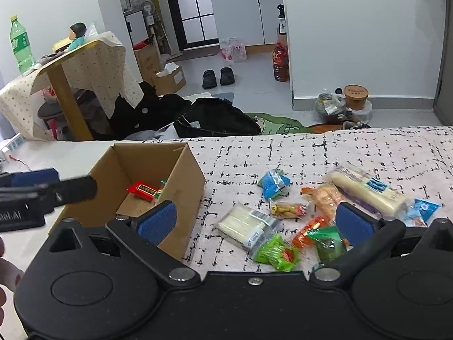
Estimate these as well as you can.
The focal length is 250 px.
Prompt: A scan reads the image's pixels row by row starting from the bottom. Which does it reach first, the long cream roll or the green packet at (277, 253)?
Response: The green packet.

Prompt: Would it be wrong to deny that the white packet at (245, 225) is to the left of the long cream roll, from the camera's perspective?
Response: Yes.

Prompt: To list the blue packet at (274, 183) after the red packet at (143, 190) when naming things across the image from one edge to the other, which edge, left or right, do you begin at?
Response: Left.

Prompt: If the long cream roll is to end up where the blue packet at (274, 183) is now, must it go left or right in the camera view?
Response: Left.

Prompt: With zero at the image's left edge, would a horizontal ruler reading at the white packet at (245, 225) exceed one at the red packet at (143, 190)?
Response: Yes.

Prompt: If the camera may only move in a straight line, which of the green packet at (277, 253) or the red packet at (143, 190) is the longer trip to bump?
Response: The red packet.

